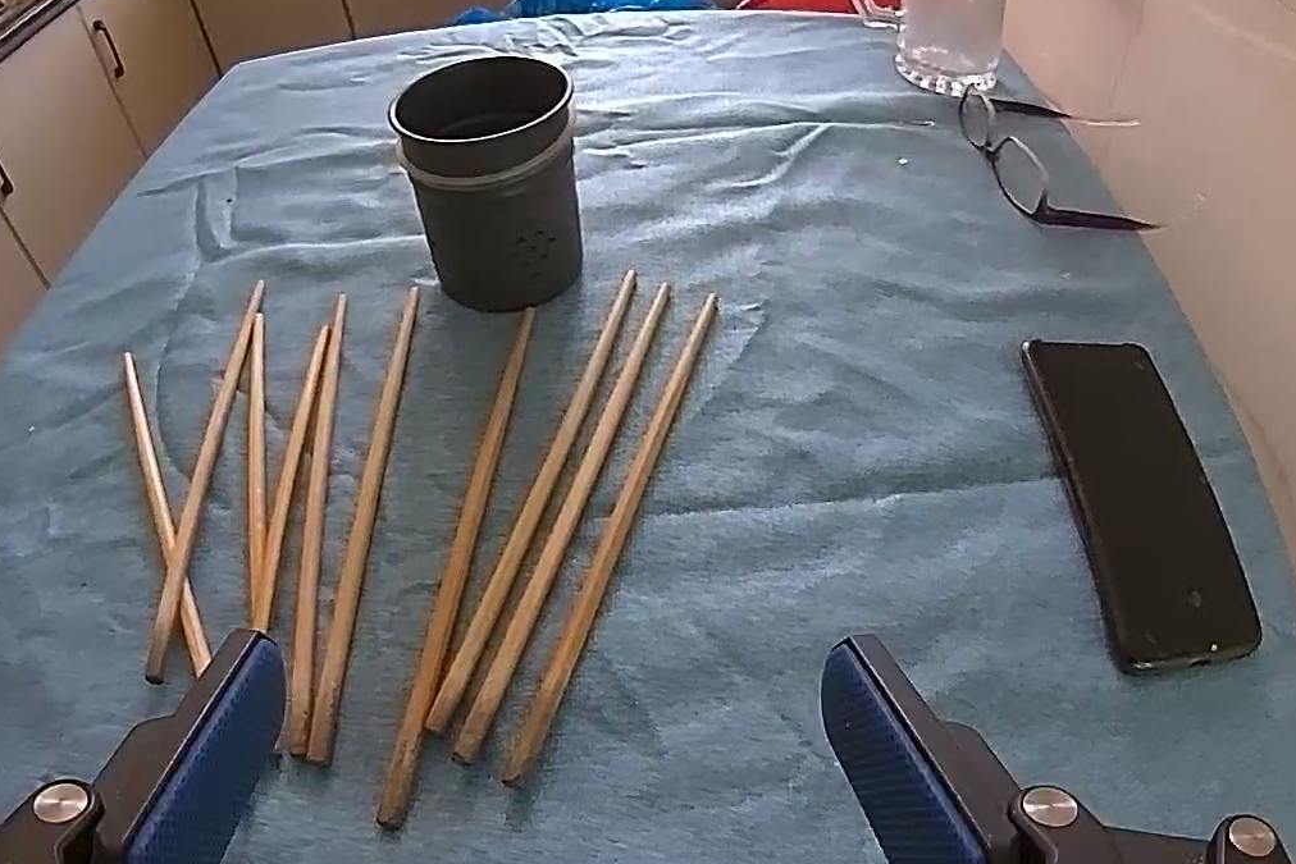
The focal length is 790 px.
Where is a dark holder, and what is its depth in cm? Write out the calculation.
Position in the image: (494, 200)
Endpoints: (417, 204), (573, 165)
Apparent size = sqrt((573 - 417)**2 + (204 - 165)**2) = 161 px
Actual size ~ 7.1 cm
Depth = focal length * actual size / apparent size = 790 * 7.1 / 161 = 34.8 cm
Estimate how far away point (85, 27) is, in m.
1.105
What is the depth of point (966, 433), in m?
0.296
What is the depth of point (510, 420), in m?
0.332
